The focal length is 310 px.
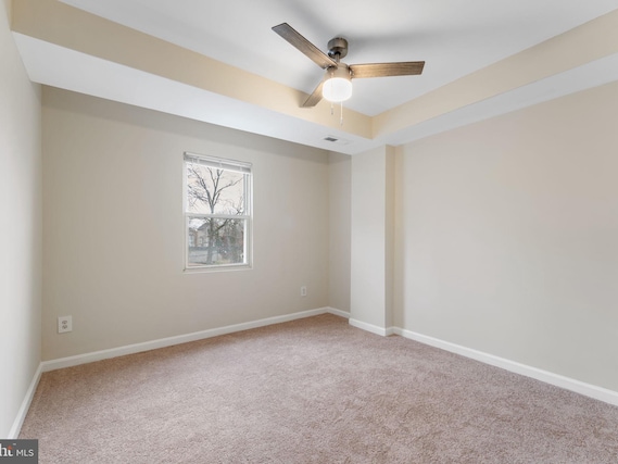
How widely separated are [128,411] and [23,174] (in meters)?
1.70

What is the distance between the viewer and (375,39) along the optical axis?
215cm

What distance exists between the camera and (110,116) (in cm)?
299

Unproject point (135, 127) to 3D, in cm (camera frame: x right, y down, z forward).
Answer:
(-172, -103, 312)

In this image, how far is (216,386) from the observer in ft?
8.08

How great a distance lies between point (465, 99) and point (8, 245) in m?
3.28

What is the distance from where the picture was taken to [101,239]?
9.68 feet

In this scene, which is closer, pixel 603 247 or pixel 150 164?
pixel 603 247

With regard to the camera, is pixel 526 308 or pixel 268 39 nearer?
pixel 268 39

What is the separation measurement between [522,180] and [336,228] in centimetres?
248

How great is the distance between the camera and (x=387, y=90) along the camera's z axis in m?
2.84

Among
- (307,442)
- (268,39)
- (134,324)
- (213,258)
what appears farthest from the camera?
(213,258)

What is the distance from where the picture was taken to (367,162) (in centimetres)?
387

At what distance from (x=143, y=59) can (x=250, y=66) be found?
78 cm

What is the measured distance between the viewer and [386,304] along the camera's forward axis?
366 cm

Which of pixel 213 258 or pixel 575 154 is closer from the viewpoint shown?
pixel 575 154

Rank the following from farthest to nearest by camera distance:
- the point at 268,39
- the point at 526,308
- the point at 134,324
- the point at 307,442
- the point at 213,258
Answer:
1. the point at 213,258
2. the point at 134,324
3. the point at 526,308
4. the point at 268,39
5. the point at 307,442

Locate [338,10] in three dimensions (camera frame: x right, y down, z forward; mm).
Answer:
(176, -1324, 1878)

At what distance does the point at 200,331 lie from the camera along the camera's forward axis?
11.6 feet

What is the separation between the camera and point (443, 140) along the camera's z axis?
3262 mm

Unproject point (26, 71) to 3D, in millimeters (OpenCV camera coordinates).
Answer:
(-1871, -1066, 2095)

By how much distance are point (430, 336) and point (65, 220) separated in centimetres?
370

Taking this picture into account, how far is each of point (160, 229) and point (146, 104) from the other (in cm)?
124
